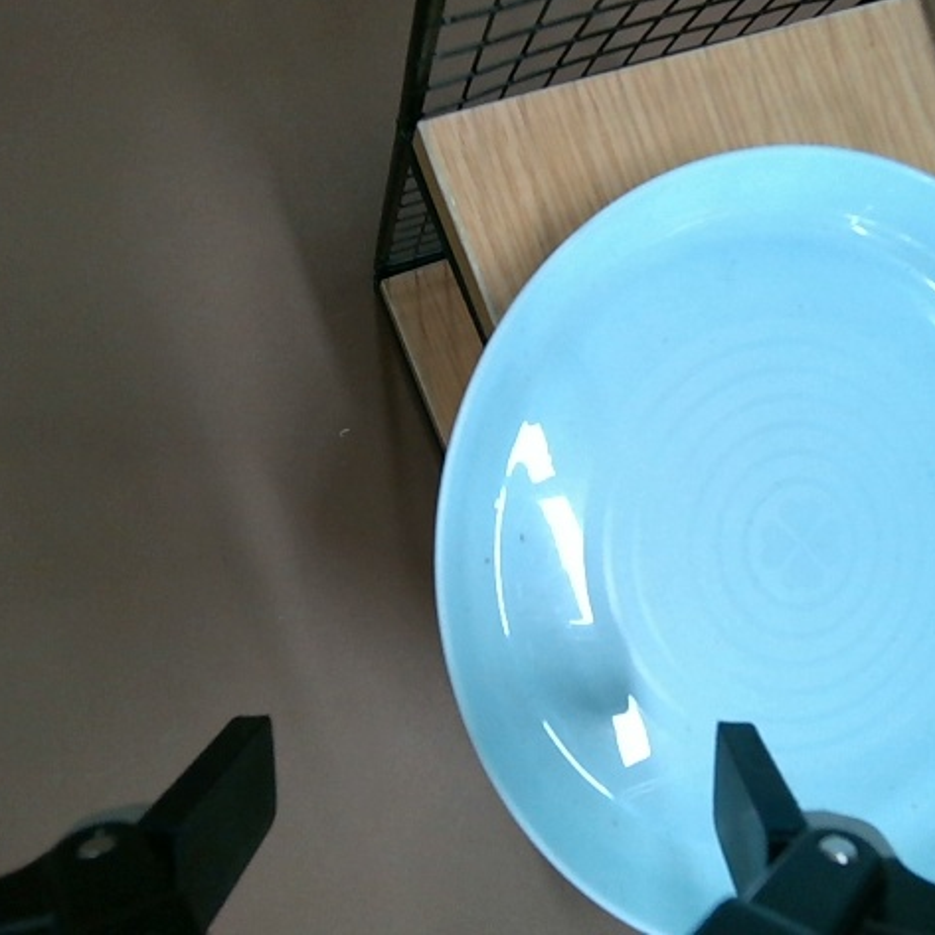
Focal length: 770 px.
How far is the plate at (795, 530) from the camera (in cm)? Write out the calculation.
Physical size ≈ 15.7 cm
Edges: (711, 160), (845, 815)
Size in the image = √((845 − 711)² + (815 − 160)²) = 669 px
Depth = focal length × physical size / size in the image = 770 × 15.7 / 669 = 18.1 cm
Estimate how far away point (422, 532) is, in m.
0.332
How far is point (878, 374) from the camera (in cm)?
18.9
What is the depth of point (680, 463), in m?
0.177
